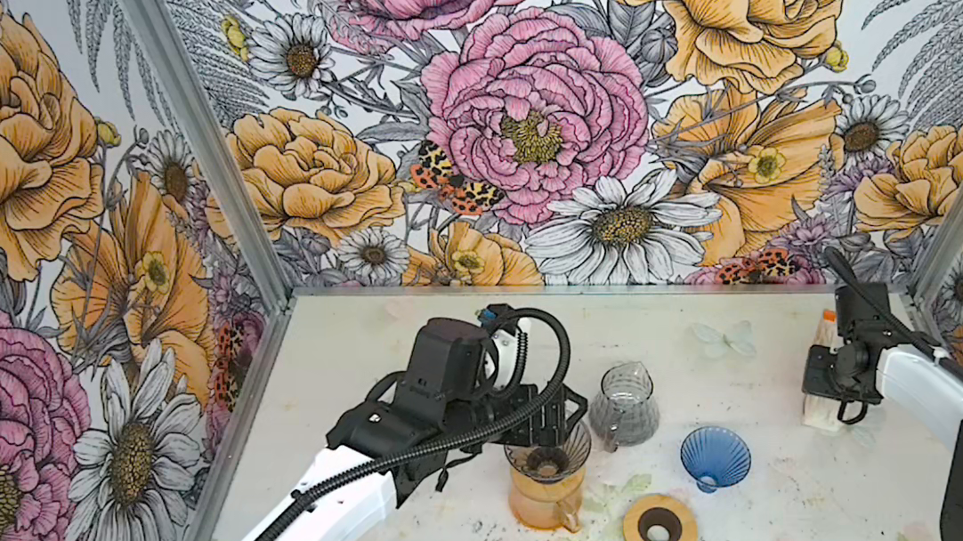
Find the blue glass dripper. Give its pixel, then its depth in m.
(714, 457), 0.975 m
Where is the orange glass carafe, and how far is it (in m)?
(535, 504), 0.894 m
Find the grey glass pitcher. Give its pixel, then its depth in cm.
(633, 416), 98.9 cm
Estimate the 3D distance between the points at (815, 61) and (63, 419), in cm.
105.0
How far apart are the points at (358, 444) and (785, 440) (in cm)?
70.6
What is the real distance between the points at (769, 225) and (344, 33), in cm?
73.1
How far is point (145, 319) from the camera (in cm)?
89.2
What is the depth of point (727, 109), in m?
1.011
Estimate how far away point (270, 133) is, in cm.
102.9
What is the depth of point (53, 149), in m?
0.737
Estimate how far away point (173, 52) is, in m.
0.907
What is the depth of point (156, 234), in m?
0.914
